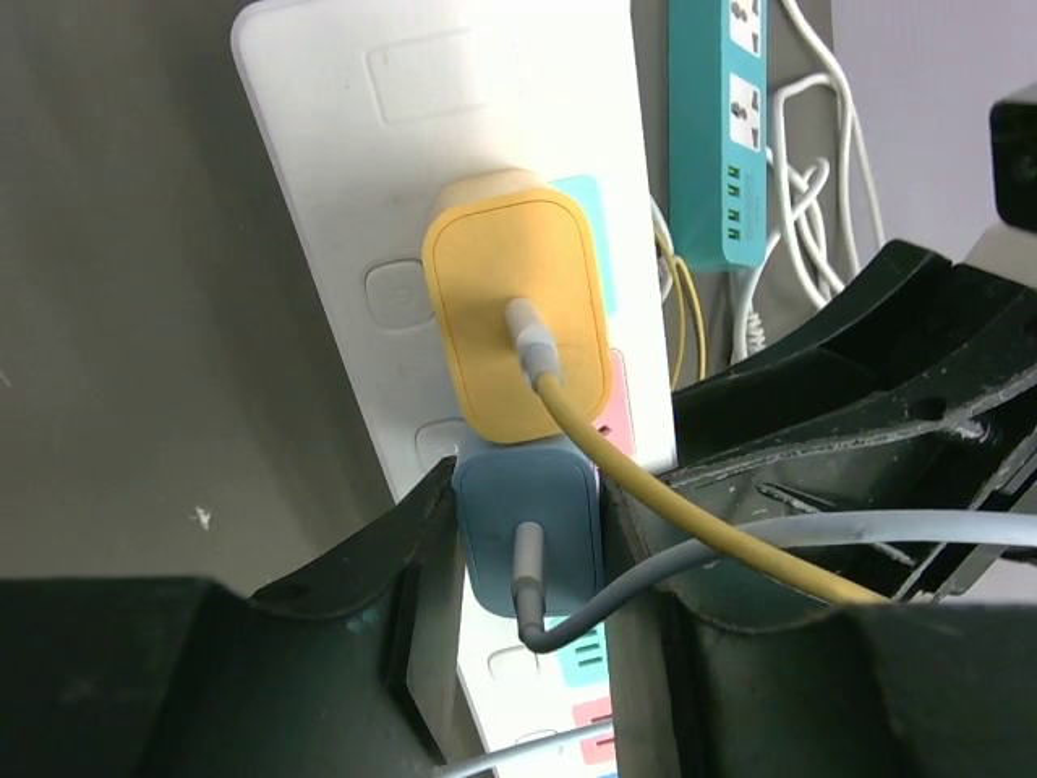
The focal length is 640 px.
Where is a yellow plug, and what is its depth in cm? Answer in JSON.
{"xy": [506, 239], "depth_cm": 11.2}
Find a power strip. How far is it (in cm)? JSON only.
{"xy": [718, 36], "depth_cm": 30.3}
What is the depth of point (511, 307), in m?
0.111
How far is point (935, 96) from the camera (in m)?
0.497
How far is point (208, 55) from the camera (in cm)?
17.3
